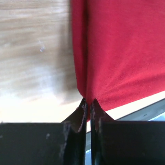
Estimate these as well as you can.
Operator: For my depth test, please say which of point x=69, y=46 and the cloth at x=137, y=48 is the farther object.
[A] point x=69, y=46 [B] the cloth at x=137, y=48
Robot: B
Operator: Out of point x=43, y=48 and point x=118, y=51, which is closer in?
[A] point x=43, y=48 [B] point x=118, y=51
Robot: A
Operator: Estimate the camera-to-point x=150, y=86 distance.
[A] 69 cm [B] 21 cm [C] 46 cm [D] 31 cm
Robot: B
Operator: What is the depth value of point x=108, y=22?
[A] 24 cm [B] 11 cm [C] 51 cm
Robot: B
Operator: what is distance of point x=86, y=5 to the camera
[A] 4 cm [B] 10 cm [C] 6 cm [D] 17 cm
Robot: B
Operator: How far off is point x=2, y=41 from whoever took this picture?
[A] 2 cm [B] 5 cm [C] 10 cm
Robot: C
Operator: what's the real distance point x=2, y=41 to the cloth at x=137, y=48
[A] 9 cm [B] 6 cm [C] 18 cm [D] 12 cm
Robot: D
